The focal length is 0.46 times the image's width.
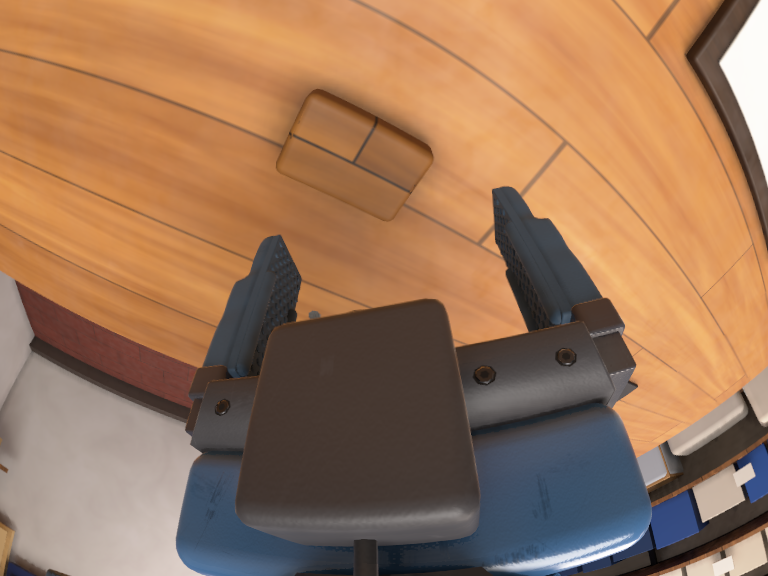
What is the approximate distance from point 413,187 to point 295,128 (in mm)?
85

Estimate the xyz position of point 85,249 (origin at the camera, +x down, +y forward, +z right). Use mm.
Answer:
(-40, 274, -313)

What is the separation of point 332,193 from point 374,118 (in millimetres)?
56

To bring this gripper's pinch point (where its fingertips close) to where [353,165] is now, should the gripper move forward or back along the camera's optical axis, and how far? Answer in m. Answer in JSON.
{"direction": "forward", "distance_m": 0.054}

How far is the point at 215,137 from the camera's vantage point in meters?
0.215

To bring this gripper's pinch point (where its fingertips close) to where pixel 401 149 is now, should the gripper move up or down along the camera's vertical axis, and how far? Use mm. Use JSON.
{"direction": "up", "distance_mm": 61}

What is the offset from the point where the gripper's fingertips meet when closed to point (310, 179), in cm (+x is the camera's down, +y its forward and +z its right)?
(-4.6, 6.0, -5.0)

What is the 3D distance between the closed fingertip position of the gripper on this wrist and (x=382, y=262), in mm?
139

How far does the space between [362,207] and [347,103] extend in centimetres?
7.0

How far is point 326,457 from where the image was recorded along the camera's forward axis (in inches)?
1.56

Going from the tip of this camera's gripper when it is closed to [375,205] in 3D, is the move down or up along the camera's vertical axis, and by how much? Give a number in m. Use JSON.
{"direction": "up", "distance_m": 0.031}

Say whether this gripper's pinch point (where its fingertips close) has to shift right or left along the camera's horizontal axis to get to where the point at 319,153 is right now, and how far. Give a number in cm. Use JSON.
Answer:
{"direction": "left", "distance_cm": 4.3}

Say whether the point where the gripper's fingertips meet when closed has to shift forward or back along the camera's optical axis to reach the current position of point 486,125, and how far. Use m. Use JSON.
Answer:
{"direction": "forward", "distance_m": 0.058}

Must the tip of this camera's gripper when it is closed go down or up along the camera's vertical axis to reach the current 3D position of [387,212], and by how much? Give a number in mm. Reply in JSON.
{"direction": "up", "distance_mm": 27}

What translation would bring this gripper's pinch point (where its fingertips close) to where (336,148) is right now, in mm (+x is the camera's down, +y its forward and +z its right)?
(-62, 46, -32)

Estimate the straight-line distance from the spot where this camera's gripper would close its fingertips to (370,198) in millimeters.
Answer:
80

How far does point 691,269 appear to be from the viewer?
0.300 meters

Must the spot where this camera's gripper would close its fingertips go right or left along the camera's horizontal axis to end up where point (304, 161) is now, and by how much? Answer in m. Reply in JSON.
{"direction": "left", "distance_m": 0.053}

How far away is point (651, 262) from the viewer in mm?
294

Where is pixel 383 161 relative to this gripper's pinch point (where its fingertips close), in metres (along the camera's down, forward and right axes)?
(-0.055, 0.053, -0.003)
